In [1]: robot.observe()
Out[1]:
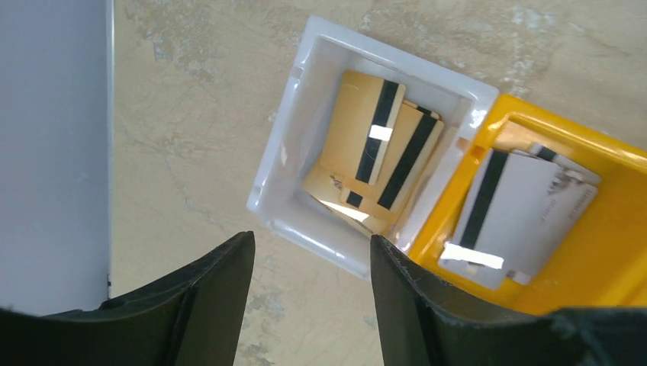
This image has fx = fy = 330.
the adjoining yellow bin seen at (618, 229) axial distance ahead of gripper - 37 mm
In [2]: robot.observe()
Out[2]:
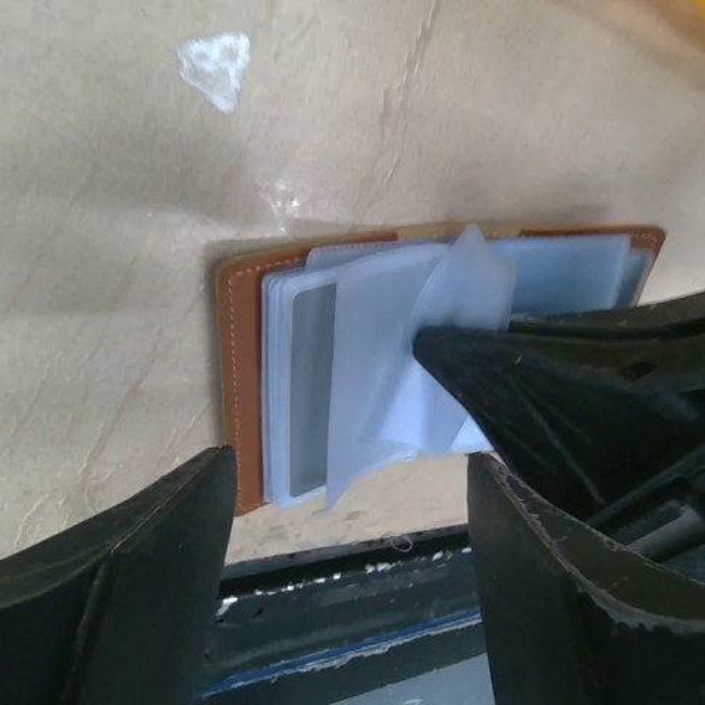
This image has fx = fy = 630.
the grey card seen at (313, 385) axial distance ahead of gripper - 49 mm
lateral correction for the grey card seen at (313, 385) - Left
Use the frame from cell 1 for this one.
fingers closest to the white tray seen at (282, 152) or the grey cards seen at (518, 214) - The white tray
